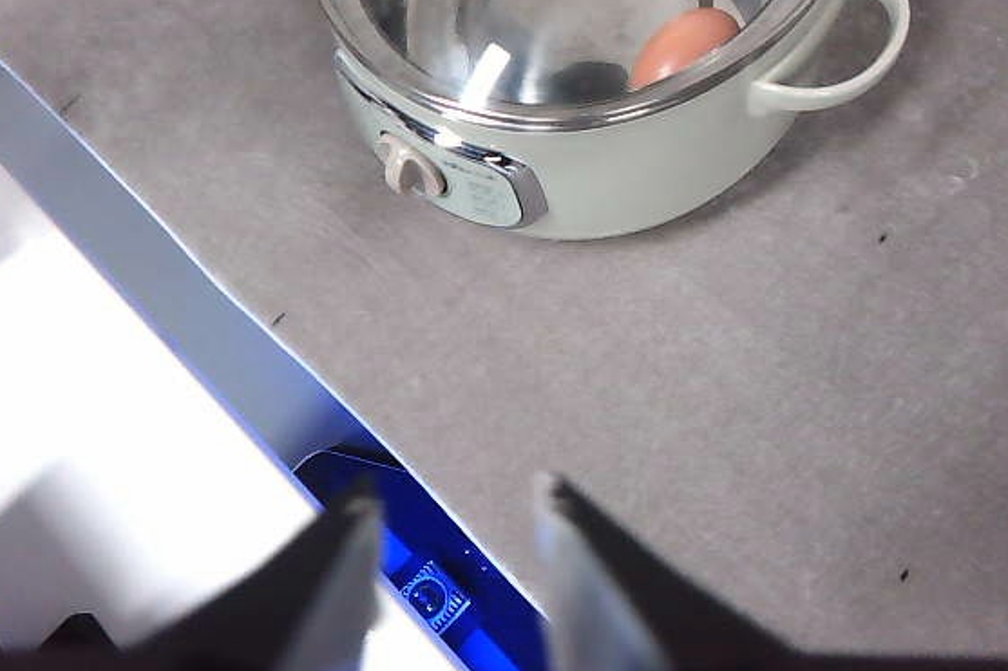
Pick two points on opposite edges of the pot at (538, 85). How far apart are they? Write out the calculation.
Physical size ≈ 22.2 cm
Edges: (337, 72), (885, 72)
Apparent size = 885 - 337 = 548 px
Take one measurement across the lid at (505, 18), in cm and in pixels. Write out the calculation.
Physical size ≈ 18.5 cm
Edges: (332, 18), (797, 18)
Apparent size = 797 - 332 = 465 px
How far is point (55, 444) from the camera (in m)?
0.462
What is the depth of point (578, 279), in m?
0.443
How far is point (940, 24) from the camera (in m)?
0.439
